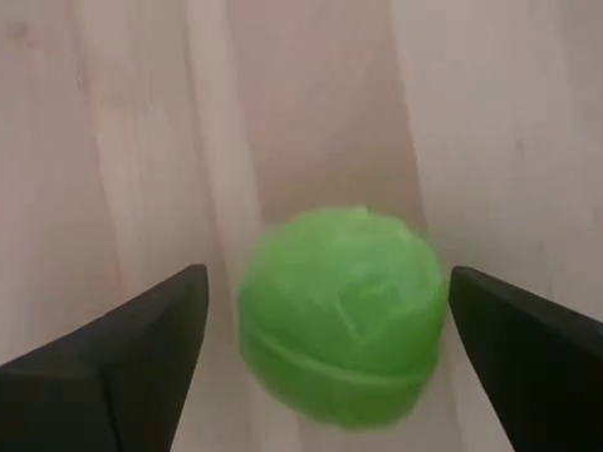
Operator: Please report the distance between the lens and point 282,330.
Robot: Its depth is about 8.9 centimeters.
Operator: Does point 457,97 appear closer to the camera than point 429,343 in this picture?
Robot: No.
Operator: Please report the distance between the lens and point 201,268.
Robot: About 11.0 centimeters from the camera.
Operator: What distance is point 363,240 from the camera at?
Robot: About 9.3 centimeters.
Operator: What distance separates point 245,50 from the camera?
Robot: Approximately 11.9 centimeters.
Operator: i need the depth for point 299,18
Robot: I'd estimate 11.8 centimeters.
